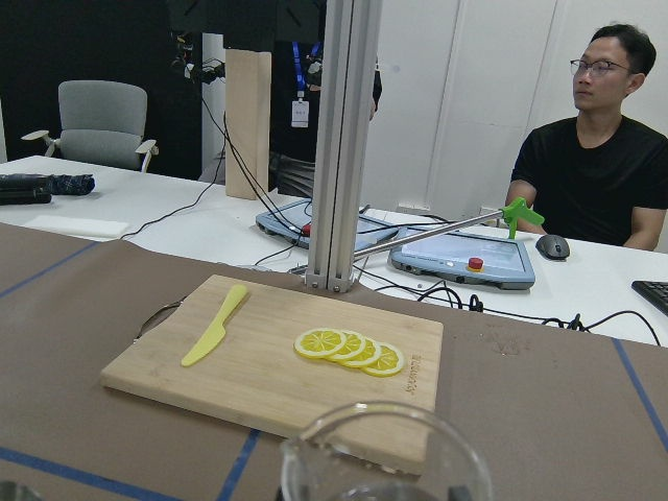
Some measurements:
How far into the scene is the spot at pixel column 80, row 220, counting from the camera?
1122 millimetres, roughly.
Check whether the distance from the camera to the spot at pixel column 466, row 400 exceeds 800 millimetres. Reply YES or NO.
NO
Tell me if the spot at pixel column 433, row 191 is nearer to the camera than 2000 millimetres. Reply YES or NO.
NO
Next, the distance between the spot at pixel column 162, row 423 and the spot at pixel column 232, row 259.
The distance is about 580 millimetres.
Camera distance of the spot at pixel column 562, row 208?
About 1612 millimetres from the camera.
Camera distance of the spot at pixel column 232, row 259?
Maybe 1015 millimetres.
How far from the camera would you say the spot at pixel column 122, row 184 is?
Looks like 1395 millimetres.
